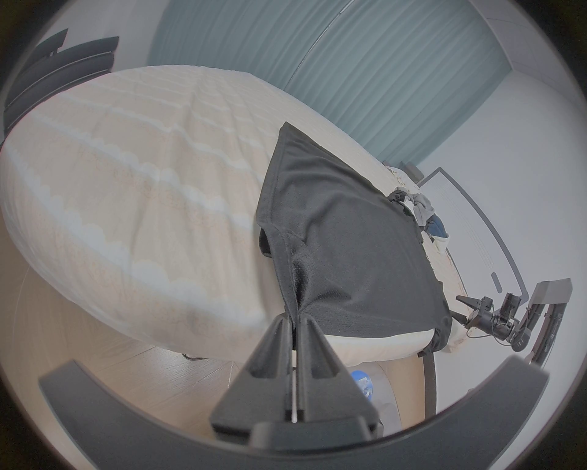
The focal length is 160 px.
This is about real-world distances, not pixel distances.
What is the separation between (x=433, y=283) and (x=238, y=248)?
50.0cm

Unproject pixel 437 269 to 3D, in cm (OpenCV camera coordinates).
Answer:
(61.2, 14.5, 51.7)

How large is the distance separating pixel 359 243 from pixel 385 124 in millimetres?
1768

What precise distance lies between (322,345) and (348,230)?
18.7 centimetres

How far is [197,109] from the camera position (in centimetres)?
20.4

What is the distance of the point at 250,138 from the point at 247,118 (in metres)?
0.09

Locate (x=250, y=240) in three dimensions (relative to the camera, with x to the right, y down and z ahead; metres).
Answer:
(-0.037, 0.005, 0.134)

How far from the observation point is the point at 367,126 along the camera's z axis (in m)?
1.32

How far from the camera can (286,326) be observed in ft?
0.24

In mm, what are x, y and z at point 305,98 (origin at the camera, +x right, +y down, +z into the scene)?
(114, -1258, 1173)

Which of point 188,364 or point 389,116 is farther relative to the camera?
point 389,116

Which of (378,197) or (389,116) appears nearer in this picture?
(378,197)

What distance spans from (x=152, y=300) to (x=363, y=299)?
0.632ft

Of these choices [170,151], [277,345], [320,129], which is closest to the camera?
[277,345]

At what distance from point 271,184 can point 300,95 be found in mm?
1559

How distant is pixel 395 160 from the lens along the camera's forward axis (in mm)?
1590

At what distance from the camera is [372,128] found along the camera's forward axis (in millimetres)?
1334

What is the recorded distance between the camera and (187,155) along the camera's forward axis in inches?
5.60

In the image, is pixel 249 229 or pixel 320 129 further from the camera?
pixel 320 129

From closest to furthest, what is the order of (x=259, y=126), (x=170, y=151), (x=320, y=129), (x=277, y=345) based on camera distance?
(x=277, y=345)
(x=170, y=151)
(x=259, y=126)
(x=320, y=129)

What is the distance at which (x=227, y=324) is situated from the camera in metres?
0.10

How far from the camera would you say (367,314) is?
0.15m

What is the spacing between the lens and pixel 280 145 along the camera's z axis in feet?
0.85
